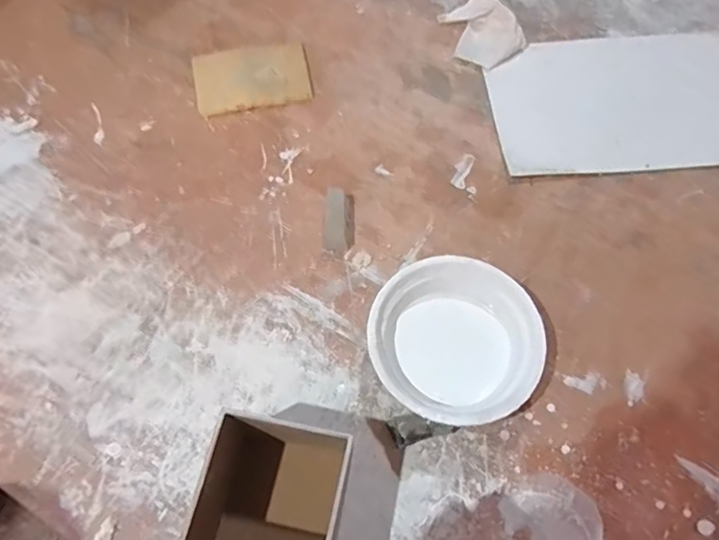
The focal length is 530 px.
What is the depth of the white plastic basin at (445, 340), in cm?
54.8
